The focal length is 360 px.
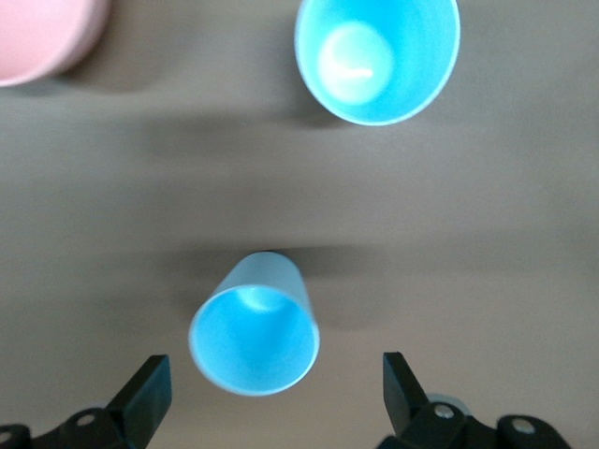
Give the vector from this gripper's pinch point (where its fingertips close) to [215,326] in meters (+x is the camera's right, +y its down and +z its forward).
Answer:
(-0.049, 0.011, 0.089)

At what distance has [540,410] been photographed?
333 mm

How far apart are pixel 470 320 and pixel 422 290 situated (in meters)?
0.052

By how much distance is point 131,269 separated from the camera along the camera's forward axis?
29.5 centimetres

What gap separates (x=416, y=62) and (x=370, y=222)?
11.8cm

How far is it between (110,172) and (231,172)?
9.1 cm

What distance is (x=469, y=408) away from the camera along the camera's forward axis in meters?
0.333

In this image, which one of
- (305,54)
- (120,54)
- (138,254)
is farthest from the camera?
(138,254)

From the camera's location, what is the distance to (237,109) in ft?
0.847

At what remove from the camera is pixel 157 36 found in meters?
0.244

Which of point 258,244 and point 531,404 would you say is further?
point 531,404

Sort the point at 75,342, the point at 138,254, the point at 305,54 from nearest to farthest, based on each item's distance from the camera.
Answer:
the point at 305,54
the point at 138,254
the point at 75,342

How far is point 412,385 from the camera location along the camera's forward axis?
0.392ft

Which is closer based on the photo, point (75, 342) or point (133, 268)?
point (133, 268)

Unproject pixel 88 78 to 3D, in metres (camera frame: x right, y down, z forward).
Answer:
(-0.150, -0.104, 0.252)

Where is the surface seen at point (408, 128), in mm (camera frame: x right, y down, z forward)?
(77, -70, 261)

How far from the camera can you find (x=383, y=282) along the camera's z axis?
0.297 meters

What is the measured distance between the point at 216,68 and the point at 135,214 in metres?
0.127

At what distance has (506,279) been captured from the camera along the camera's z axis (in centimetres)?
29.5

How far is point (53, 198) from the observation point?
0.910ft

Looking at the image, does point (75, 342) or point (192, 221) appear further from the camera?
point (75, 342)

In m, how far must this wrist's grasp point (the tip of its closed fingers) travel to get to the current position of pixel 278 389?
0.073

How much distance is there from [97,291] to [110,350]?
0.058 metres

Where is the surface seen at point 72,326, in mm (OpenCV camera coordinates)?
(-198, 87, 310)

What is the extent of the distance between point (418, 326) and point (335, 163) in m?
0.158

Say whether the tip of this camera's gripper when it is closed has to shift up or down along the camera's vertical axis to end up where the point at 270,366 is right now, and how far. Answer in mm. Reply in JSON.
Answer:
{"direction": "down", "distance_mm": 36}

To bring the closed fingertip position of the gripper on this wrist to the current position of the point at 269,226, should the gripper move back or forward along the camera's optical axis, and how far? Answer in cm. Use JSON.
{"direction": "forward", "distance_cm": 12.0}
